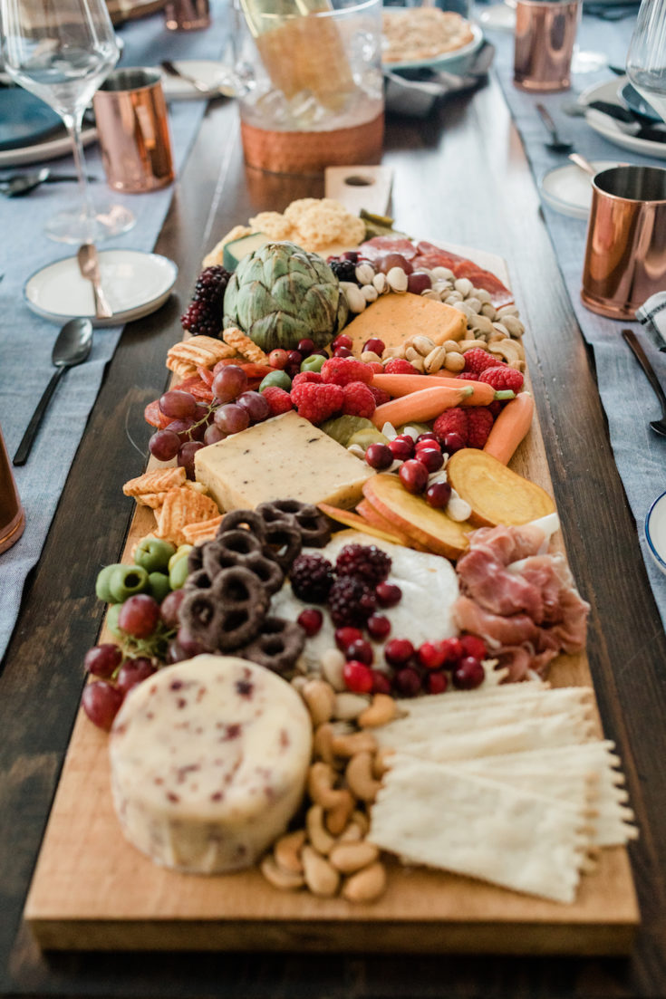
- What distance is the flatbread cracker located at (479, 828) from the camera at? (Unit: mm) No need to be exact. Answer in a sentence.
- The flatbread cracker located at (479, 828) is at a depth of 756 millimetres.
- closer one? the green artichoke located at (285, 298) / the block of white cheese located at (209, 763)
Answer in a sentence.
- Comparing the green artichoke located at (285, 298) with the block of white cheese located at (209, 763), the nearer to the camera is the block of white cheese.
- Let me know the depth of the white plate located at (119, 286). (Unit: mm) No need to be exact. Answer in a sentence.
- The white plate located at (119, 286) sits 1278 millimetres from the camera.
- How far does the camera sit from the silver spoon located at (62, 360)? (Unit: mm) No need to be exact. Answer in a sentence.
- In this image, the depth of the silver spoon located at (62, 360) is roughly 1174 millimetres.
